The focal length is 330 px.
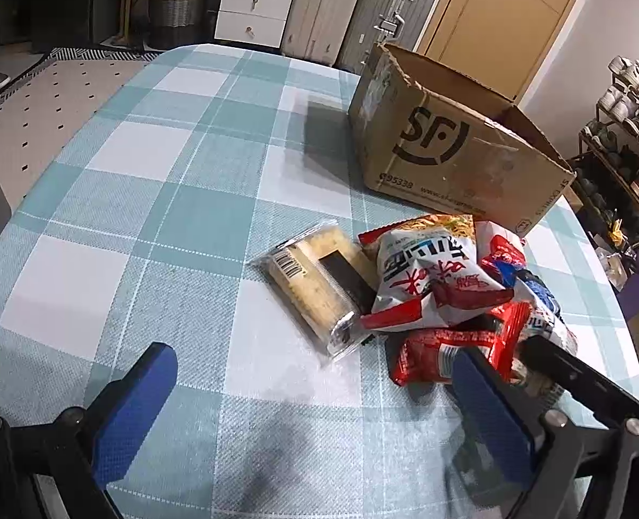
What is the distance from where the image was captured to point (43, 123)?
32.48 inches

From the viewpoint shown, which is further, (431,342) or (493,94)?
(493,94)

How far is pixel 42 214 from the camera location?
18.0 centimetres

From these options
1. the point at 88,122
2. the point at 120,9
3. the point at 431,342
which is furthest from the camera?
the point at 120,9

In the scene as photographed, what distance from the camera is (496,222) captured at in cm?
30.0

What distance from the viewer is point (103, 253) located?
182mm

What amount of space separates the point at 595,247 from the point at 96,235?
4.515ft

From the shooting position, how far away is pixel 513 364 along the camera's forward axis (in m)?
0.163

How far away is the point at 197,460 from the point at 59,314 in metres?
0.116

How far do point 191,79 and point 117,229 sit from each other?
25.1 cm

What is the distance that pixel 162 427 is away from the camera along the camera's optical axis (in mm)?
137

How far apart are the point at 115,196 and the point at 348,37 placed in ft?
5.292

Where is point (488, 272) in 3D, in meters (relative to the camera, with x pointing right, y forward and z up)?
(0.142, 0.251, -0.012)

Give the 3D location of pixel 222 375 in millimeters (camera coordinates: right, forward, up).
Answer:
(-52, 164, -63)

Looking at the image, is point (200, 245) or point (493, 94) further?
point (493, 94)

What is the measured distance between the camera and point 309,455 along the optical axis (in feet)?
0.493

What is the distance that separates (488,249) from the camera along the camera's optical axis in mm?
269

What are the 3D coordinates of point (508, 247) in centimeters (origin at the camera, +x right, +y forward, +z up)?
(17.5, 26.9, 1.0)

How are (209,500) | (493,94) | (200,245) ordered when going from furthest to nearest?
(493,94), (200,245), (209,500)

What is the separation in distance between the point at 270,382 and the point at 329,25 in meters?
1.682

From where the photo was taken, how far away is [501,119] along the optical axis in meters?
0.356

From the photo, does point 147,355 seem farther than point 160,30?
No

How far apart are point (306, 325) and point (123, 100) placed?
31.1 cm
